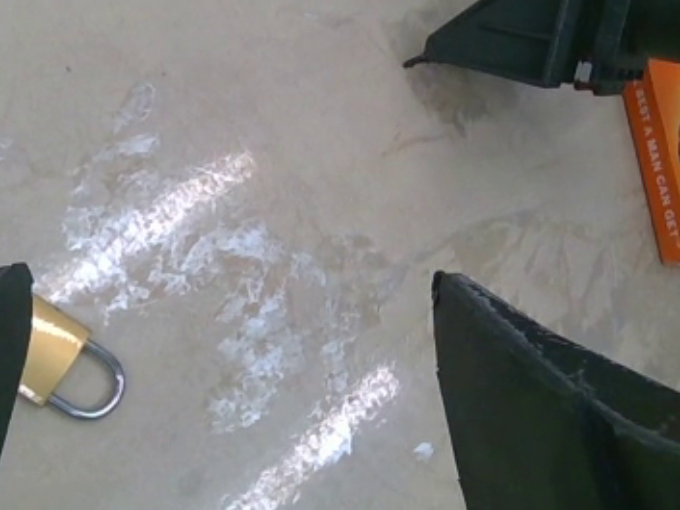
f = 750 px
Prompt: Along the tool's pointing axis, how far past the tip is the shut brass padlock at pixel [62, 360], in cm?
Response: 6.6

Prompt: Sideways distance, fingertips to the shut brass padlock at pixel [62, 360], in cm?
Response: left 7.7

